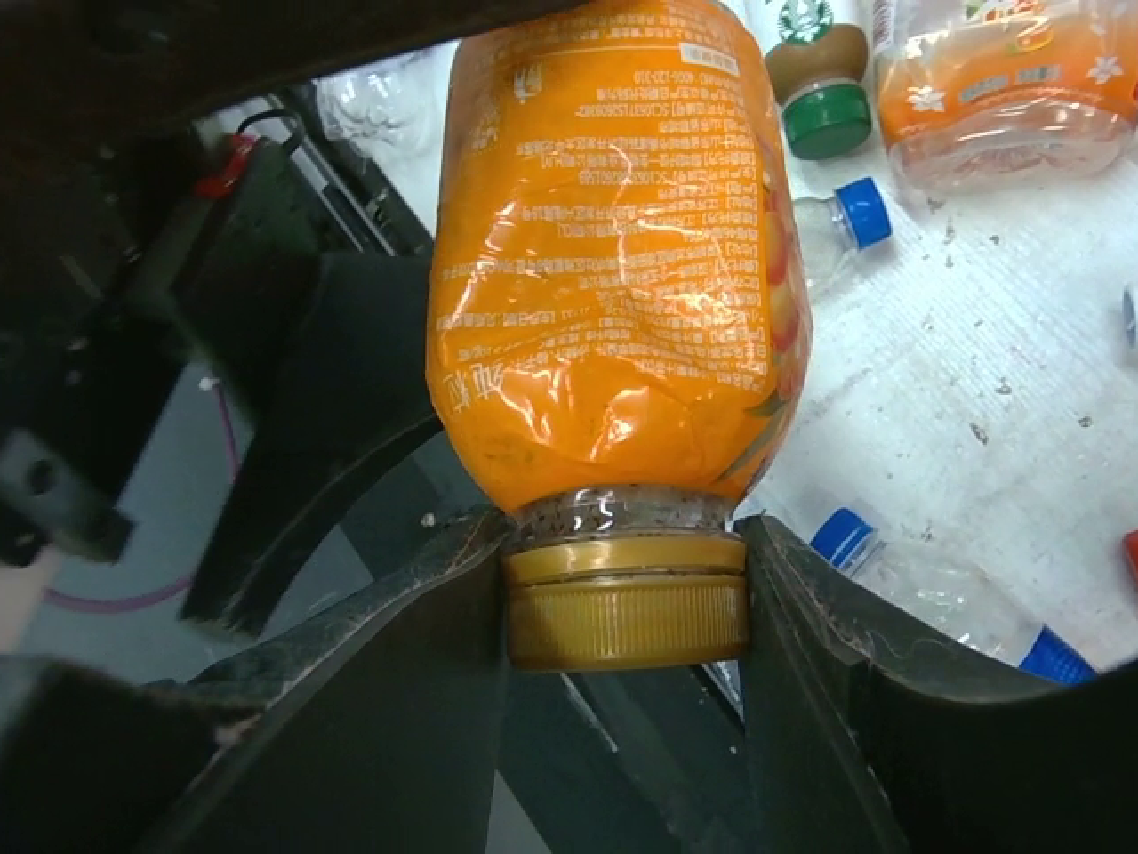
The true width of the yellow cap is 18 millimeters.
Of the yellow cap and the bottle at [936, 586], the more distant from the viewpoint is the bottle.
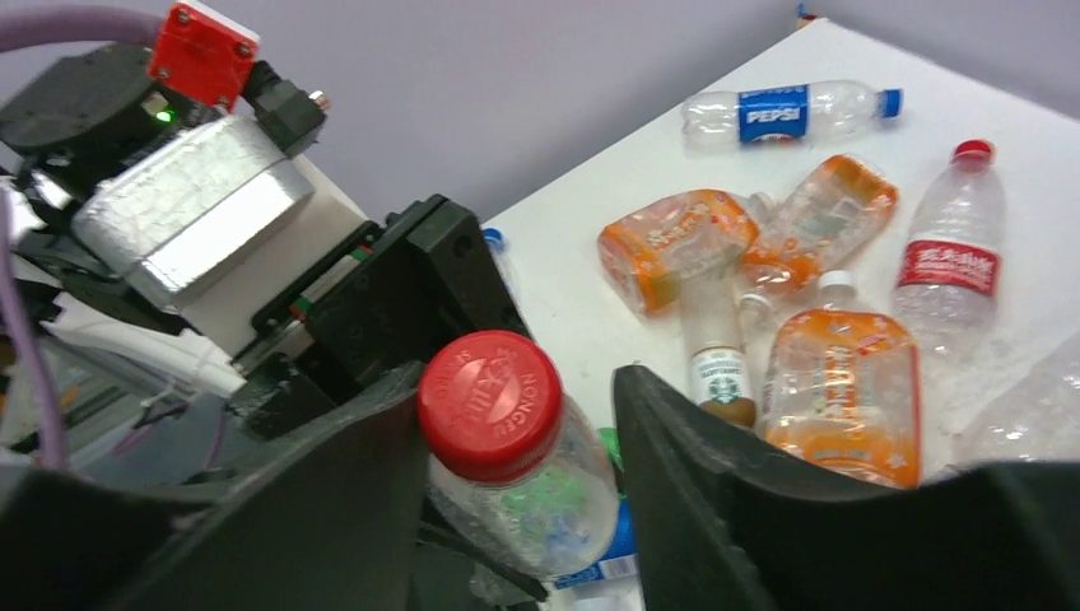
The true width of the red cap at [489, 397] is 29 millimeters.
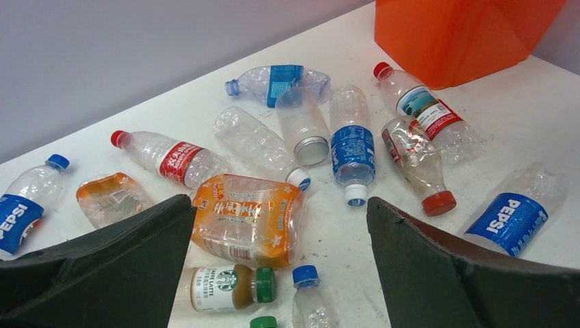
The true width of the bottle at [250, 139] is 61 millimeters.
